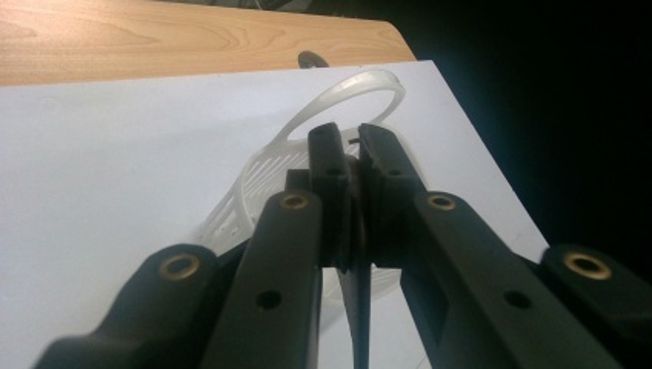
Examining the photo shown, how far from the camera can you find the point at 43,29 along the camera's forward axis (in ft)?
0.798

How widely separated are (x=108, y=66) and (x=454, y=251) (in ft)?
0.967

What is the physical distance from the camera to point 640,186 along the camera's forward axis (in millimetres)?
742

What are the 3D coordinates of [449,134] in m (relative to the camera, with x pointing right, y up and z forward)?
(0.181, 0.071, 0.481)

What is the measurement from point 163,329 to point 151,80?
0.830 ft

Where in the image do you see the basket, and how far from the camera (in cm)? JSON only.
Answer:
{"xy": [239, 203], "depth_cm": 15.2}

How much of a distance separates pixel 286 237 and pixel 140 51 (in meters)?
0.287

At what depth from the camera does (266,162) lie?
0.179 m

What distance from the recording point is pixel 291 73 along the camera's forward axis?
1.130 ft

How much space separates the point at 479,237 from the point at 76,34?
318mm

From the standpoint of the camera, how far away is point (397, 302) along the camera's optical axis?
0.967 feet

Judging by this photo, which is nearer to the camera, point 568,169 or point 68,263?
point 68,263

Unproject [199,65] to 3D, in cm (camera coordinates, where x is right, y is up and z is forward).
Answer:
(-11.6, 11.0, 30.8)

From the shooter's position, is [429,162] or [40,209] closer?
[40,209]

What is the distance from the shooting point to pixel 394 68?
477 millimetres

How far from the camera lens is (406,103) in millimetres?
451

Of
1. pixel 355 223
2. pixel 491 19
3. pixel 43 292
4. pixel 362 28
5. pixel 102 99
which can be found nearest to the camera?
pixel 355 223

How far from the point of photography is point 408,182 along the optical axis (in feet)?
0.275
